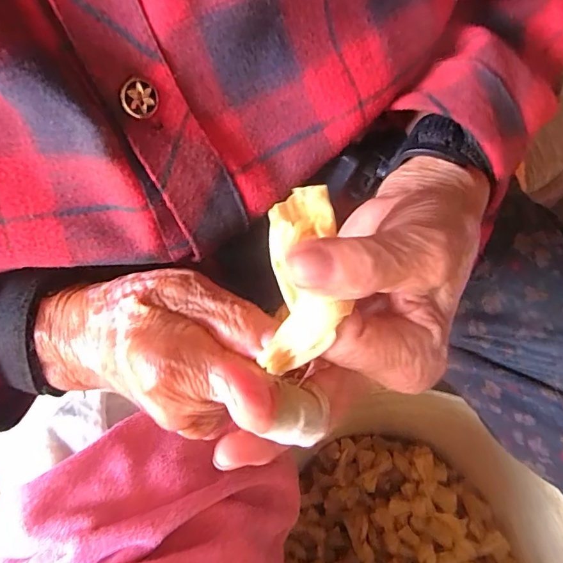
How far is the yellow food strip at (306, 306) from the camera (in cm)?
16.1
